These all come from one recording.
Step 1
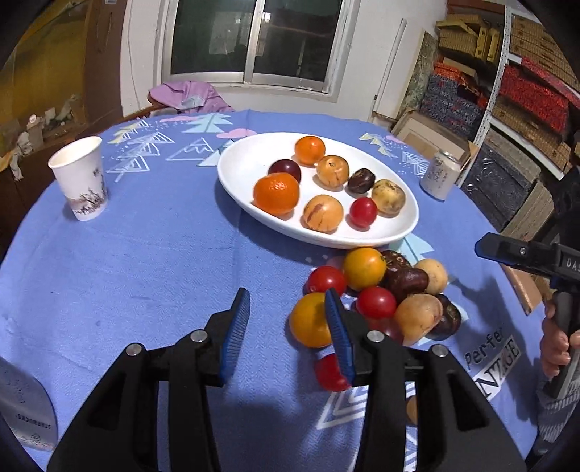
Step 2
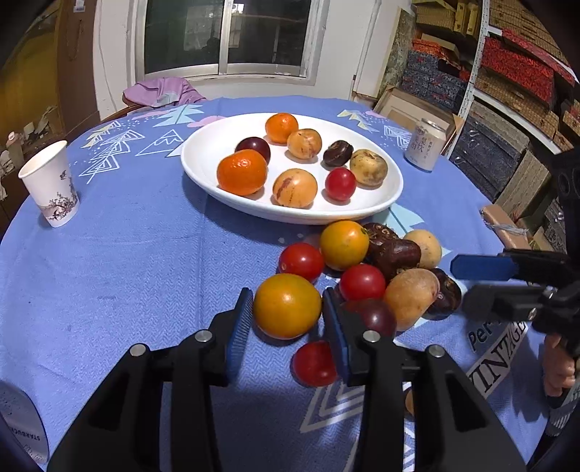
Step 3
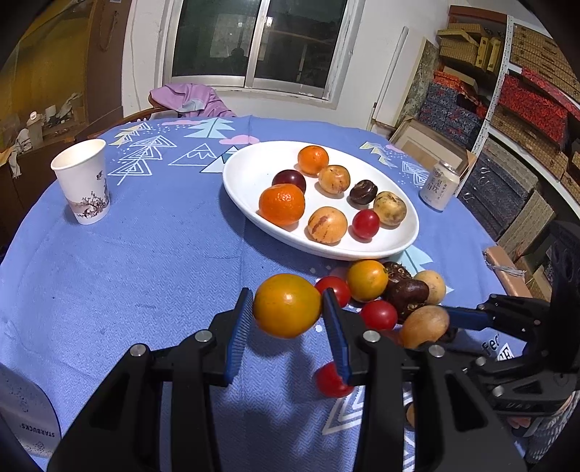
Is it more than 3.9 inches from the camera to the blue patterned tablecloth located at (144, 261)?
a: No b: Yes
b

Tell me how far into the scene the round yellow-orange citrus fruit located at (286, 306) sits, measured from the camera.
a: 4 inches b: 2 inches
a

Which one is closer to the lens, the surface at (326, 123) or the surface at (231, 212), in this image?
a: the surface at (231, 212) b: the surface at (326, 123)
a

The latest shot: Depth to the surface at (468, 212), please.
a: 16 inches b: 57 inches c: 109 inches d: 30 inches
a

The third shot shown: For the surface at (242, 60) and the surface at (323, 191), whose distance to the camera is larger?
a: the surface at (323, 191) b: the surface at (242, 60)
b

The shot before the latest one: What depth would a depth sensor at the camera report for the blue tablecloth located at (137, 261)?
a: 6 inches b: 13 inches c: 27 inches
a

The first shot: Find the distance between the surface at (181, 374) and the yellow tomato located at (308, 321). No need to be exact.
3 inches

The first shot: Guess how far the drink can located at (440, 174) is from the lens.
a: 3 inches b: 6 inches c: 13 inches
c

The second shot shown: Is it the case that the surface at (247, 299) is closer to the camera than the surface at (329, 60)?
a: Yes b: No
a

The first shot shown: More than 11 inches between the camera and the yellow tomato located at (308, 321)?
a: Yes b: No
b

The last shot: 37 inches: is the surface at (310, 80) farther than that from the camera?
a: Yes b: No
a

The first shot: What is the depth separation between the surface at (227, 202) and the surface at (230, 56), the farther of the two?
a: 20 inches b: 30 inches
b

